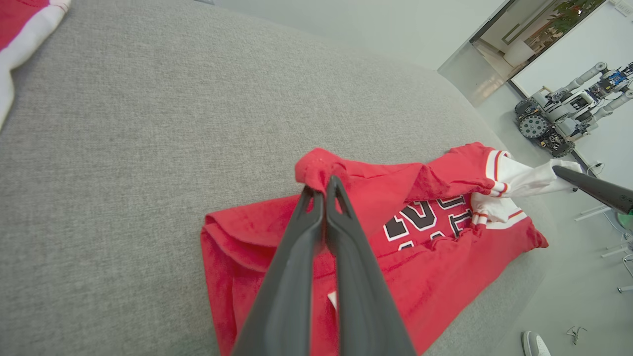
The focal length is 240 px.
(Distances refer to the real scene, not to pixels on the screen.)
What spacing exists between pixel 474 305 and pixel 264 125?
10.51 inches

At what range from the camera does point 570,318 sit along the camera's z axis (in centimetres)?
93.7

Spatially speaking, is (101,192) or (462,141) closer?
(101,192)

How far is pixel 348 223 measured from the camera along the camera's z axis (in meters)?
0.078

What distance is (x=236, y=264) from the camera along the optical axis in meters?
0.136

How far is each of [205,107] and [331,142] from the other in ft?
0.374

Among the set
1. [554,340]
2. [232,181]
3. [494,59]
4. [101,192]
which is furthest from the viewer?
[494,59]

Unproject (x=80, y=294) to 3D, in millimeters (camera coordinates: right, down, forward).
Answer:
(-109, 58, 105)

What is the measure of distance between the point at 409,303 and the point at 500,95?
353.3 centimetres

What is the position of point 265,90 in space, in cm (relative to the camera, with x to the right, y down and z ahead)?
(-4.9, -7.7, 23.2)

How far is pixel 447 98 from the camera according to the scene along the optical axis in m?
0.503

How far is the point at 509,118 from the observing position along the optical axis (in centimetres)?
244.5

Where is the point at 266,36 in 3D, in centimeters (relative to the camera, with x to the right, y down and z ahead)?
(-6.2, -16.8, 30.1)

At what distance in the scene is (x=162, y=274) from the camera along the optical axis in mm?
124

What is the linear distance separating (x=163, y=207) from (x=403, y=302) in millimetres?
176

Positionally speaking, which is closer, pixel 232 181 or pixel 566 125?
pixel 232 181

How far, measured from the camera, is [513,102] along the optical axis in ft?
9.643

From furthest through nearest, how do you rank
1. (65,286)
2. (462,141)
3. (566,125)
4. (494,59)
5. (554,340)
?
(494,59) > (566,125) > (554,340) > (462,141) > (65,286)

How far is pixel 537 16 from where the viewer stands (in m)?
3.298

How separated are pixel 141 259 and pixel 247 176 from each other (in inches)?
3.11

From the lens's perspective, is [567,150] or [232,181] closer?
[232,181]

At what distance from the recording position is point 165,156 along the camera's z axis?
0.507 feet

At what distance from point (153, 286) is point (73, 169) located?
0.257ft
